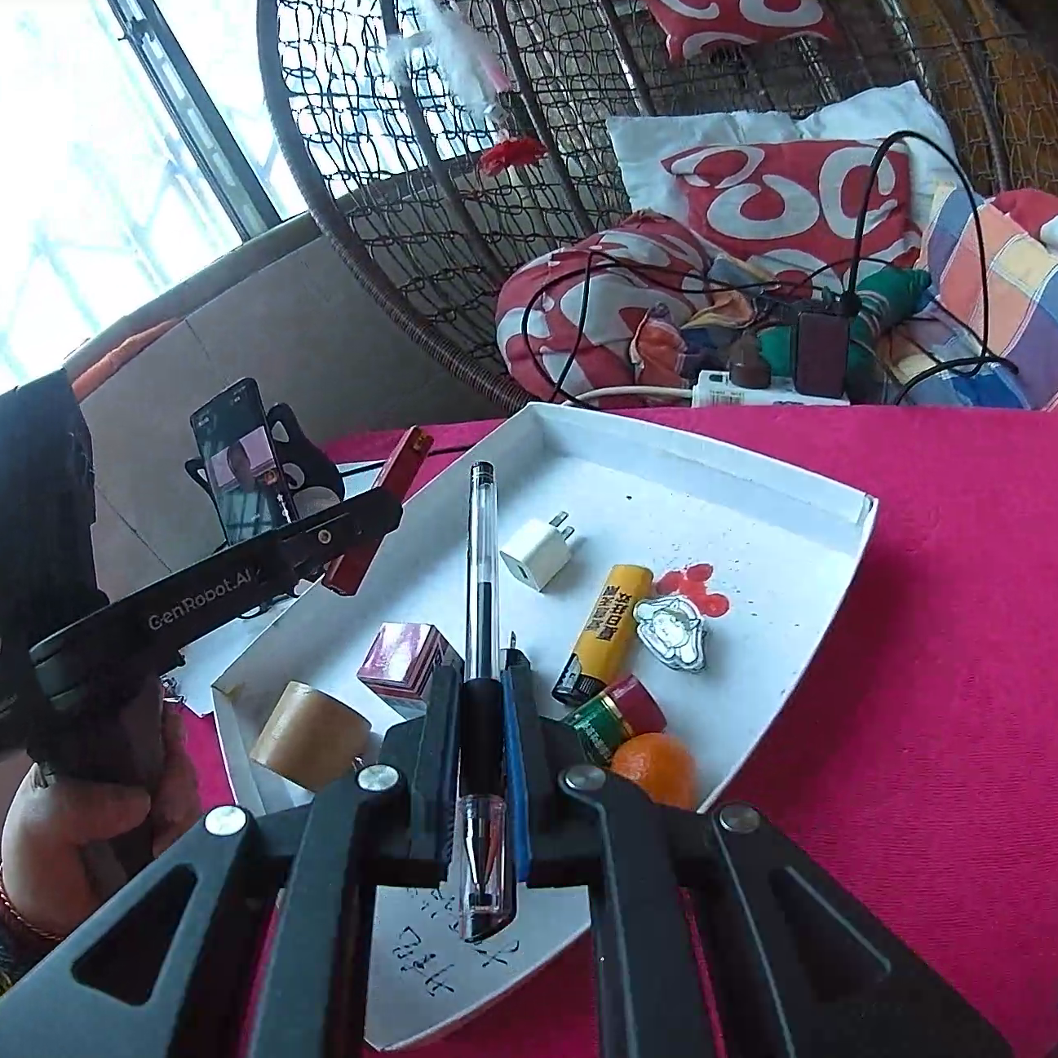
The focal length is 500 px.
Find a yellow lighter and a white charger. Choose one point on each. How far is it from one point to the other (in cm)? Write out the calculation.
Yellow lighter: pixel (604, 635), depth ≈ 22.5 cm
White charger: pixel (540, 555), depth ≈ 26.9 cm
Difference across the image ≈ 4.4 cm
Depth difference = 26.9 − 22.5 = 4.4 cm
Straight-line distance = √(difference across the image² + depth difference²) = √(4.4² + 4.4²) = 6.2 cm
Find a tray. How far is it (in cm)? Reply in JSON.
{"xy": [795, 651], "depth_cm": 18.7}
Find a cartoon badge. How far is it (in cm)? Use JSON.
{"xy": [673, 632], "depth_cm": 21.0}
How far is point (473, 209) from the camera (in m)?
0.549
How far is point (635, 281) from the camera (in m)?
0.418
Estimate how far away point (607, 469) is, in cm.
32.8
